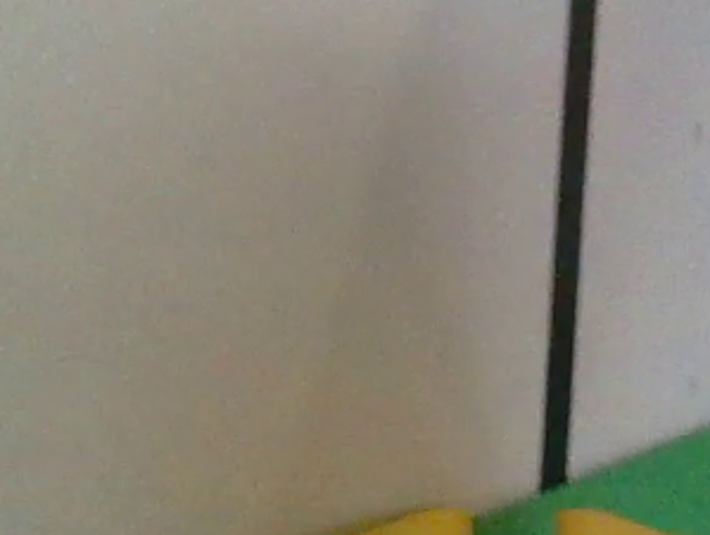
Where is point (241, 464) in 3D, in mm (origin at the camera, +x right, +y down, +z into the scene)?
(-9, 17, 84)

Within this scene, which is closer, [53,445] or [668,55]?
[53,445]

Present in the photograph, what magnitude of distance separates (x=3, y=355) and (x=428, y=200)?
0.125 ft

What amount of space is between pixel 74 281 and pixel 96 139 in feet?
0.036

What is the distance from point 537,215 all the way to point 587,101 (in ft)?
0.044

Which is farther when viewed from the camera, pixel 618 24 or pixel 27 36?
pixel 618 24

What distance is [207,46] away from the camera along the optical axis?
0.254 ft

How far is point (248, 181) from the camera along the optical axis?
8.1 centimetres

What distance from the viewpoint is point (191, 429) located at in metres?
0.082

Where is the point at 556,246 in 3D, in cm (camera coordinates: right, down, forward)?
(2.1, -0.2, 9.6)

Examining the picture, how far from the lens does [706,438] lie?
11.0cm

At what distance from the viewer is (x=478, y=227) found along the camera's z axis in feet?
0.301

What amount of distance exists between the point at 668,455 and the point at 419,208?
1.79 inches

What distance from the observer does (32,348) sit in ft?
0.247

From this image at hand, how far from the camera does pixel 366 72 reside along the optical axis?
0.084m

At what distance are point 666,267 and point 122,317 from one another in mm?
60

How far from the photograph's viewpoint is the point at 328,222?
0.085 metres

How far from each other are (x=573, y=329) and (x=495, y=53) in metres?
0.031

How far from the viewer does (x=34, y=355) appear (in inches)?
2.97

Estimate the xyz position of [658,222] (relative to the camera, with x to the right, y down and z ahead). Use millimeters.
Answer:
(34, -5, 102)
